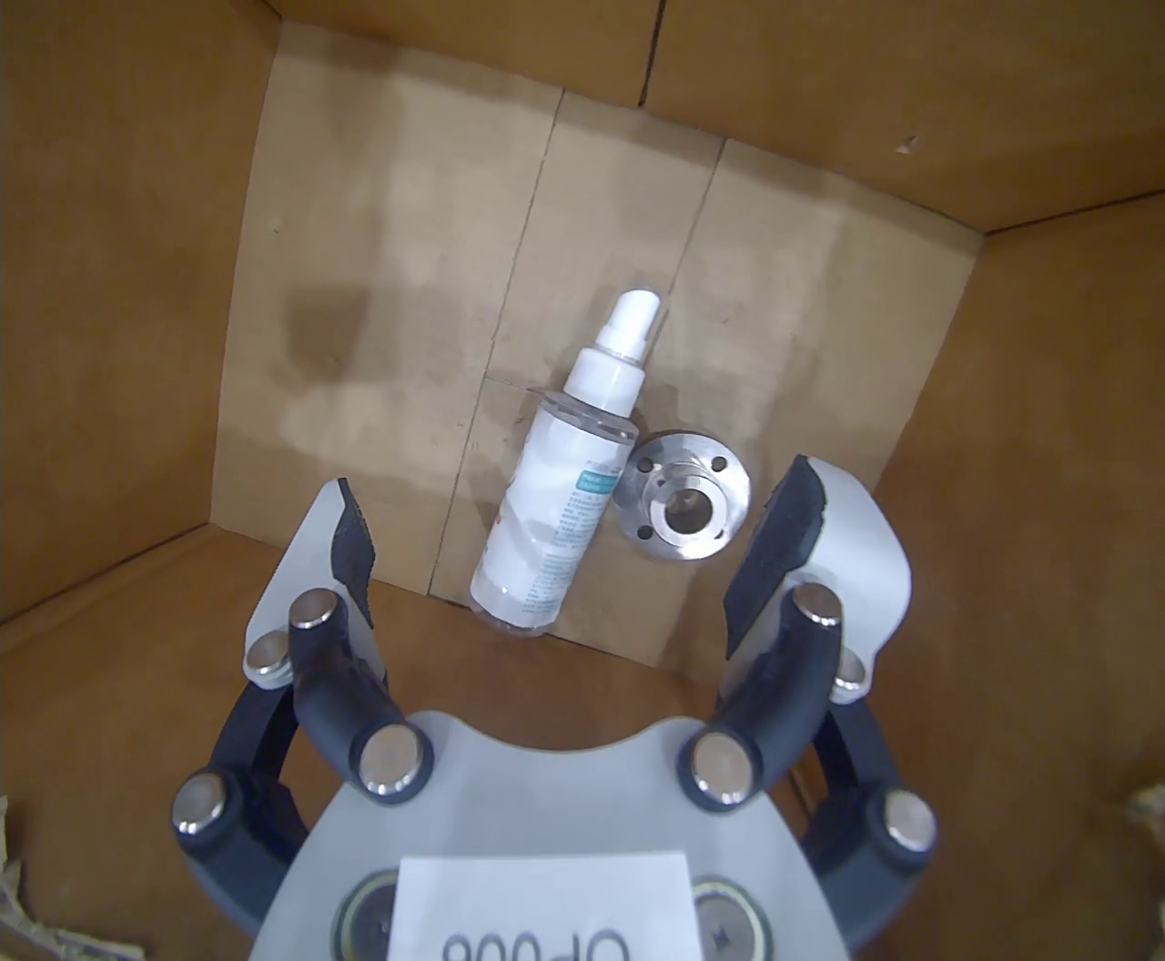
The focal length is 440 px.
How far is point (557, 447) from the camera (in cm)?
14.9
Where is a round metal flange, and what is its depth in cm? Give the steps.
Position in the image: (685, 507)
Edges: (654, 555), (711, 437)
Size in the image = √((711 − 654)² + (555 − 437)²) = 131 px
True size ≈ 5.4 cm
Distance = focal length × true size ÷ size in the image = 440 × 5.4 ÷ 131 = 18.1 cm
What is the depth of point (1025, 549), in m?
0.107
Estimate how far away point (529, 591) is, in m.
0.164
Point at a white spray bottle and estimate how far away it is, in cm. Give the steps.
Position in the image: (565, 482)
Edges: (502, 622), (643, 291)
Size in the image = √((643 − 502)² + (622 − 291)²) = 360 px
True size ≈ 13.0 cm
Distance = focal length × true size ÷ size in the image = 440 × 13.0 ÷ 360 = 15.9 cm
